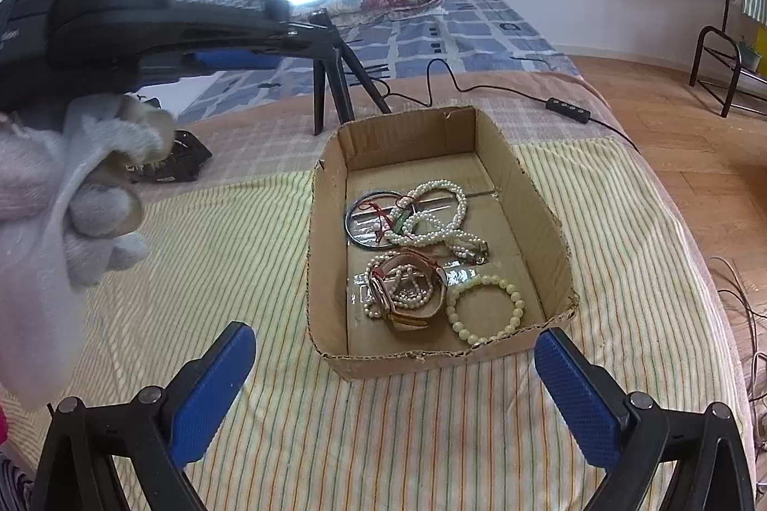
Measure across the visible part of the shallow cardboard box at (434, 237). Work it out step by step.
Actual size ≈ 18.5 cm
Endpoints: (309, 257), (557, 219)
Apparent size = √((557 − 309)² + (257 − 219)²) = 251 px
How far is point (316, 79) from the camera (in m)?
0.413
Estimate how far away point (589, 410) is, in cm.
6.7
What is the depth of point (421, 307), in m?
0.260
